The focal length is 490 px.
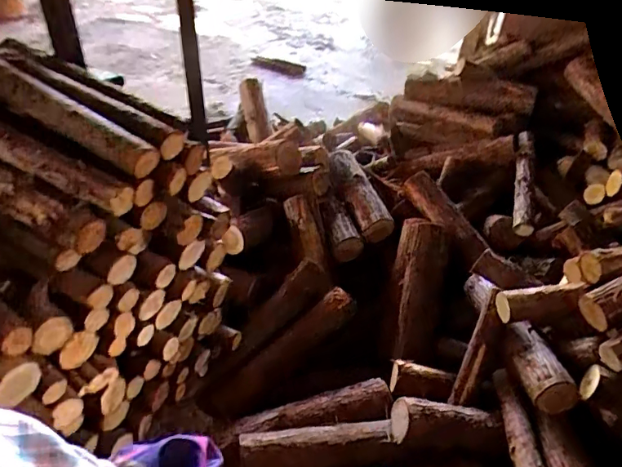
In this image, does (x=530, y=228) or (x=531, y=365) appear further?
(x=530, y=228)

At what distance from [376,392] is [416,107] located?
1.312m

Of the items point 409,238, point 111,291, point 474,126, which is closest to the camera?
point 111,291

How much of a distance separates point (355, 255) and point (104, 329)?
915mm

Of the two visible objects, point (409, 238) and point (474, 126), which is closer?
point (409, 238)

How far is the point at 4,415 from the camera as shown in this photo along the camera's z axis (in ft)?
0.750

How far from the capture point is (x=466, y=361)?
133.2 centimetres

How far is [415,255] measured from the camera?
1575 mm

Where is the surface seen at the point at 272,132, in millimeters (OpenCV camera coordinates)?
(-183, -476, 2298)

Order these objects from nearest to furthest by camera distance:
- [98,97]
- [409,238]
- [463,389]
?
[98,97] < [463,389] < [409,238]

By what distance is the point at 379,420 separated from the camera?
4.339 feet

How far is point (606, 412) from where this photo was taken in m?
1.092

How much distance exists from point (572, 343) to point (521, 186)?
2.211 feet

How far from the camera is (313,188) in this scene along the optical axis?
1.845m

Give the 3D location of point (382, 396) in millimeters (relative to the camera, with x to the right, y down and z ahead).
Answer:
(203, 463, 1385)

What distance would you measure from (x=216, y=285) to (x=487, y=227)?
99.4 cm

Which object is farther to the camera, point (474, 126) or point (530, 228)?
point (474, 126)

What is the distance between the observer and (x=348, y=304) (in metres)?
1.593

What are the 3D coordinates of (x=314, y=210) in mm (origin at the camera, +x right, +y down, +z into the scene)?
(14, -88, 1847)

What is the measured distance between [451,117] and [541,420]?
4.357ft

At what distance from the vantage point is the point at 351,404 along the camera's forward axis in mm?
1381

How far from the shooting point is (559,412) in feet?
3.733

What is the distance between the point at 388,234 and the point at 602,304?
0.756 metres
